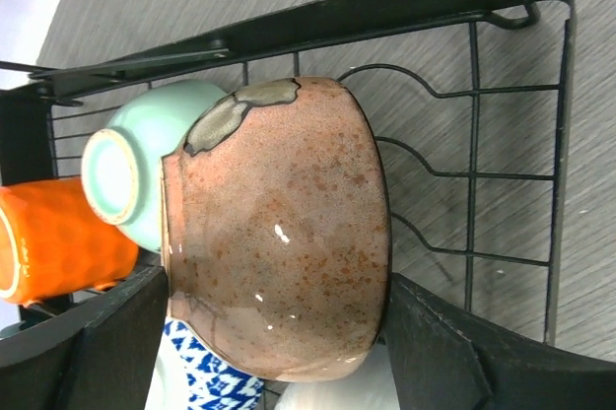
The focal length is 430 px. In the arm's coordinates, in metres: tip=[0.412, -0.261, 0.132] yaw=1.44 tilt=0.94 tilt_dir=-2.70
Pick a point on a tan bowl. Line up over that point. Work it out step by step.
Tan bowl: pixel (275, 250)
Going straight down, the gripper lands at: (270, 276)
Offset right in the image ≈ 0.012 m
Offset up in the image ≈ 0.013 m
Image right, in the arm's axes = (cos(yaw), sin(yaw)) = (cos(1.44), sin(1.44)) = (0.130, 0.991)
Image up, in the arm's axes = (-sin(yaw), cos(yaw)) = (-0.991, 0.130)
Move = offset right × image right + offset up × image up = 0.012 × (0.130, 0.991) + 0.013 × (-0.991, 0.130) = (-0.011, 0.014) m
Goal = tip + move = (0.412, -0.261) + (-0.011, 0.014) = (0.401, -0.247) m
Length of the move = √((-0.011)² + 0.014²) = 0.018 m
Lined up before the move (within 0.02 m)? 0.018 < 0.02, so yes
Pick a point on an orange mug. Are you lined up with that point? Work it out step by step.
Orange mug: pixel (51, 252)
Going straight down, the gripper lands at: (270, 276)
Offset right in the image ≈ -0.201 m
Offset up in the image ≈ -0.018 m, after correcting for the viewing angle (in raw pixels, the point is above the landing spot)
Image right, in the arm's axes = (cos(yaw), sin(yaw)) = (cos(1.44), sin(1.44)) = (0.130, 0.991)
Image up, in the arm's axes = (-sin(yaw), cos(yaw)) = (-0.991, 0.130)
Move = offset right × image right + offset up × image up = -0.201 × (0.130, 0.991) + (-0.018) × (-0.991, 0.130) = (-0.008, -0.202) m
Goal = tip + move = (0.412, -0.261) + (-0.008, -0.202) = (0.404, -0.463) m
Length of the move = √((-0.008)² + (-0.202)²) = 0.202 m
Lined up (within 0.02 m)? 0.202 ≥ 0.02, so no
